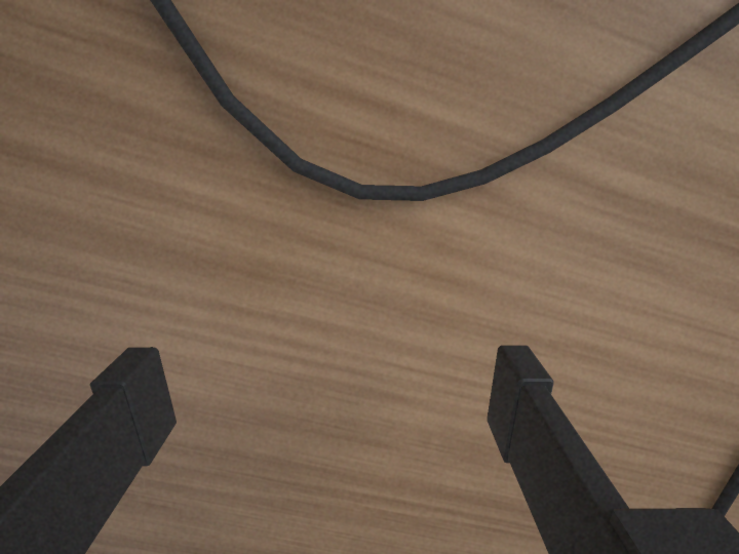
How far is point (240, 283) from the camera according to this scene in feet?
0.421

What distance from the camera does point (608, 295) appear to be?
13.1 cm

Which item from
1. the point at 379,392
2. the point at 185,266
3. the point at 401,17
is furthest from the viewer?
the point at 379,392

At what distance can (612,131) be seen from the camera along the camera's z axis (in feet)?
0.362

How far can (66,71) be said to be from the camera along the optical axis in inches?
4.08

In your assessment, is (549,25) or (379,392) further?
(379,392)

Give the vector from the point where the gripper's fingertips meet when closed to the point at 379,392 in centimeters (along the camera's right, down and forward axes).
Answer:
(1.5, 1.5, 4.2)

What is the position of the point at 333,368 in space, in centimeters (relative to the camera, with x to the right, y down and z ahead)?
(-1.4, 3.5, 14.2)

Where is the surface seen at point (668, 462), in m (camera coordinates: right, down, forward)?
(0.129, 0.080, 0.161)

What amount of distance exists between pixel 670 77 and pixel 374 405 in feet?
0.469

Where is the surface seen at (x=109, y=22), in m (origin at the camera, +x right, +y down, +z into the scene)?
(-0.069, -0.068, 0.099)

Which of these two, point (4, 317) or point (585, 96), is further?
point (4, 317)

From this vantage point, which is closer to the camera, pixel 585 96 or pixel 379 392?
pixel 585 96

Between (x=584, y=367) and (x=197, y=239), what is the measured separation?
0.148 metres

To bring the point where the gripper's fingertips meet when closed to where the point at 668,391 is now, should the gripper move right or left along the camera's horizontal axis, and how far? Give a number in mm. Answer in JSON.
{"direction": "right", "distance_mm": 129}

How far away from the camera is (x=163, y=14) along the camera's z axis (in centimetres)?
9.5

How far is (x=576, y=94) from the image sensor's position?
107 mm

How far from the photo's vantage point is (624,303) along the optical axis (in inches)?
5.19

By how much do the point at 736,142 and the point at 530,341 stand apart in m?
0.086

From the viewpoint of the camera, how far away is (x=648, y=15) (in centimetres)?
10.0

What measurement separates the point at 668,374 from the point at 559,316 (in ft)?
0.176

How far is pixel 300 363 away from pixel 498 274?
3.11 inches

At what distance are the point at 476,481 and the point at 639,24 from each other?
0.173 m

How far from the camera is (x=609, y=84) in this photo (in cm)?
10.6

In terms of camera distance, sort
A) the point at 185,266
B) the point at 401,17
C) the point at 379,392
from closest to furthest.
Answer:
the point at 401,17, the point at 185,266, the point at 379,392

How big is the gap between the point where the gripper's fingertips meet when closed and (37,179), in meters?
0.110
